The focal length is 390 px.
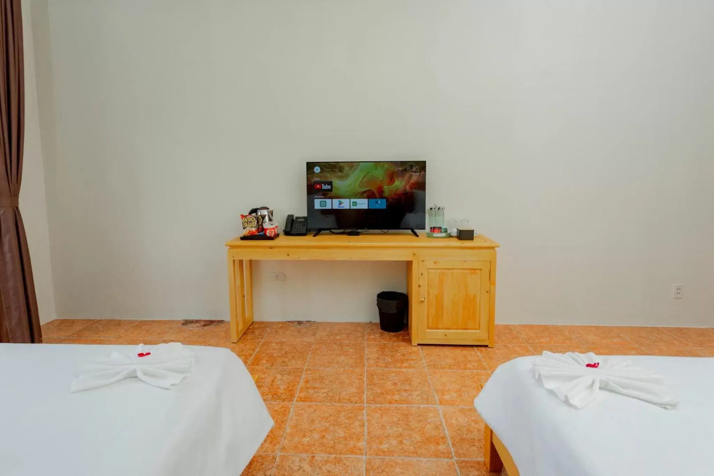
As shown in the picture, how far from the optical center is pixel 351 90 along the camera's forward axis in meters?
3.28

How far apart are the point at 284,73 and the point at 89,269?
8.15 ft

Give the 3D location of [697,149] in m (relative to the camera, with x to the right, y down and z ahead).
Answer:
(2.80, -0.73, 3.20)

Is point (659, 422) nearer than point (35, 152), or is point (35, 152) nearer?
point (659, 422)

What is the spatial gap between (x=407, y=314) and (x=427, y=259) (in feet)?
2.16

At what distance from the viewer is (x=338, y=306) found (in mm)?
3490

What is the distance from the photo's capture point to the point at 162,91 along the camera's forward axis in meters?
3.34

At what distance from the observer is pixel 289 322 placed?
3.49 m

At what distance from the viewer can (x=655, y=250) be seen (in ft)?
10.8

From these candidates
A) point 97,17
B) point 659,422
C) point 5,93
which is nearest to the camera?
point 659,422

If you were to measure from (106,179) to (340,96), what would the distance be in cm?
219

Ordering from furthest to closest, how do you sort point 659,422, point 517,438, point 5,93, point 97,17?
point 97,17 > point 5,93 > point 517,438 > point 659,422

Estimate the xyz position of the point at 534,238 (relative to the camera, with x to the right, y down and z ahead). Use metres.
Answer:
(1.52, 0.00, 3.34)

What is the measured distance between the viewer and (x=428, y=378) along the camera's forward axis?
2494 mm

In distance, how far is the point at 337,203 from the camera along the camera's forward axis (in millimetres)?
3234

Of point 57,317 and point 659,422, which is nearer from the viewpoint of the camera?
point 659,422

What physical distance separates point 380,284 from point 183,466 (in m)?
2.51

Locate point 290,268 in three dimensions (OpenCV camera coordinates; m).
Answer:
(-0.59, 0.27, 3.47)

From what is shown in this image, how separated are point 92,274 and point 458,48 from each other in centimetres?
376

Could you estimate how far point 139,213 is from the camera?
347 centimetres

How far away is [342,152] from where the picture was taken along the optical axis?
11.0 ft

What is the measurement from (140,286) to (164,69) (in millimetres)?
1918
